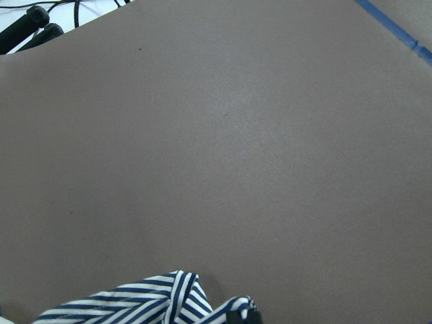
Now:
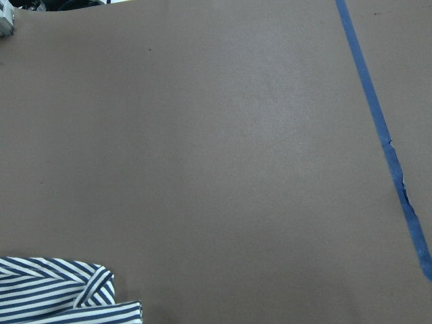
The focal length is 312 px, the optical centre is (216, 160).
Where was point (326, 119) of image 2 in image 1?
[345, 46]
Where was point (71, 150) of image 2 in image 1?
[94, 167]
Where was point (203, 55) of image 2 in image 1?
[196, 35]
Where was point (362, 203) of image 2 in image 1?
[423, 103]
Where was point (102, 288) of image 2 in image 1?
[191, 292]
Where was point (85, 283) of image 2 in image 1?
[167, 296]
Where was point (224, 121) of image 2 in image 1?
[246, 83]
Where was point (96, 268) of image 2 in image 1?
[174, 276]
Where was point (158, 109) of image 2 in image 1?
[172, 96]
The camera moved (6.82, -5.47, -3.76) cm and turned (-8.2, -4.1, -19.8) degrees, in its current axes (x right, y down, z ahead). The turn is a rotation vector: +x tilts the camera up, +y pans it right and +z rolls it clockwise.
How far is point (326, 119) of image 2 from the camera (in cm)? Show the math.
Match in image 1: (345, 46)
Lens distortion: small
With the camera's turn undone = (345, 46) rotated by (8.2, 4.1, 19.8) degrees = (422, 49)
Parallax in x = 422 − 326 = 96 px
Pixels from centre = 422 − 216 = 206 px
Depth = (focal length × move right − pixels from centre × move ahead) ÷ parallax = (312 × 6.82 − 206 × (-3.76)) ÷ 96 = (2127.84 − (-774.56)) ÷ 96 = 2902.4 ÷ 96 = 30.2 cm
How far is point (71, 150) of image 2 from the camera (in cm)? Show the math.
Match in image 1: (94, 167)
Lens distortion: small
With the camera's turn undone = (94, 167) rotated by (8.2, 4.1, 19.8) degrees = (129, 86)
Parallax in y = 86 − 150 = -64 px
Pixels from centre = 86 − 160 = -74 px
Depth = (focal length × move down − pixels from centre × move ahead) ÷ parallax = (312 × (-5.47) − (-74) × (-3.76)) ÷ (-64) = (-1706.64 − 278.24) ÷ (-64) = -1984.88 ÷ (-64) = 31.0 cm
